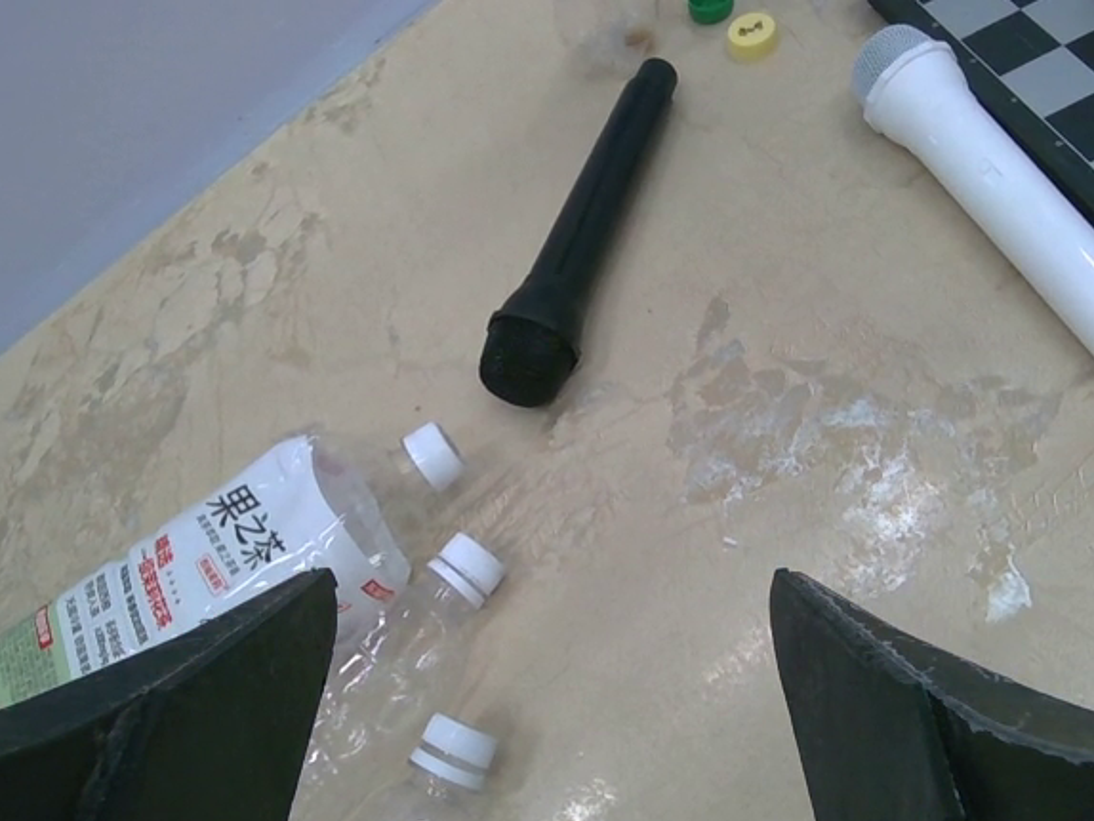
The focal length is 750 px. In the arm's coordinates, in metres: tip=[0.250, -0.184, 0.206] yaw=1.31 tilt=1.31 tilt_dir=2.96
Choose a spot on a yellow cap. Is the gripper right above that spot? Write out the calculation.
Yellow cap: at (751, 33)
Where the gripper would land: (690, 714)
Error right in the image ≈ 0.067 m
Error up in the image ≈ 0.394 m
Image right, in the arm's axes = (cos(yaw), sin(yaw)) = (cos(1.31), sin(1.31)) = (0.258, 0.966)
Image up, in the arm's axes = (-sin(yaw), cos(yaw)) = (-0.966, 0.258)
Move = error right × image right + error up × image up = 0.067 × (0.258, 0.966) + 0.394 × (-0.966, 0.258) = (-0.363, 0.166) m
New position = tip + move = (0.250, -0.184) + (-0.363, 0.166) = (-0.113, -0.018) m
Distance to move = √((-0.363)² + 0.166²) = 0.399 m
Lined up (within 0.02 m)? 0.399 ≥ 0.02, so no
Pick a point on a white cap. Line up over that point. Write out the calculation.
White cap: at (454, 751)
Where the gripper would land: (690, 714)
Error right in the image ≈ -0.088 m
Error up in the image ≈ -0.016 m
Image right, in the arm's axes = (cos(yaw), sin(yaw)) = (cos(1.31), sin(1.31)) = (0.258, 0.966)
Image up, in the arm's axes = (-sin(yaw), cos(yaw)) = (-0.966, 0.258)
Move = error right × image right + error up × image up = -0.088 × (0.258, 0.966) + (-0.016) × (-0.966, 0.258) = (-0.007, -0.089) m
New position = tip + move = (0.250, -0.184) + (-0.007, -0.089) = (0.243, -0.273) m
Distance to move = √((-0.007)² + (-0.089)²) = 0.089 m
Already lined up (within 0.02 m)? 0.089 ≥ 0.02, so no
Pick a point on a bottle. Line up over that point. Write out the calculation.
Bottle: at (302, 509)
Where the gripper would land: (690, 714)
Error right in the image ≈ -0.149 m
Error up in the image ≈ 0.079 m
Image right, in the arm's axes = (cos(yaw), sin(yaw)) = (cos(1.31), sin(1.31)) = (0.258, 0.966)
Image up, in the arm's axes = (-sin(yaw), cos(yaw)) = (-0.966, 0.258)
Move = error right × image right + error up × image up = -0.149 × (0.258, 0.966) + 0.079 × (-0.966, 0.258) = (-0.115, -0.124) m
New position = tip + move = (0.250, -0.184) + (-0.115, -0.124) = (0.135, -0.308) m
Distance to move = √((-0.115)² + (-0.124)²) = 0.169 m
Already lined up (within 0.02 m)? 0.169 ≥ 0.02, so no
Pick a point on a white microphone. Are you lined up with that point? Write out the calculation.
White microphone: at (911, 86)
Where the gripper would land: (690, 714)
Error right in the image ≈ 0.137 m
Error up in the image ≈ 0.288 m
Image right, in the arm's axes = (cos(yaw), sin(yaw)) = (cos(1.31), sin(1.31)) = (0.258, 0.966)
Image up, in the arm's axes = (-sin(yaw), cos(yaw)) = (-0.966, 0.258)
Move = error right × image right + error up × image up = 0.137 × (0.258, 0.966) + 0.288 × (-0.966, 0.258) = (-0.243, 0.207) m
New position = tip + move = (0.250, -0.184) + (-0.243, 0.207) = (0.007, 0.023) m
Distance to move = √((-0.243)² + 0.207²) = 0.319 m
Lined up (within 0.02 m)? 0.319 ≥ 0.02, so no
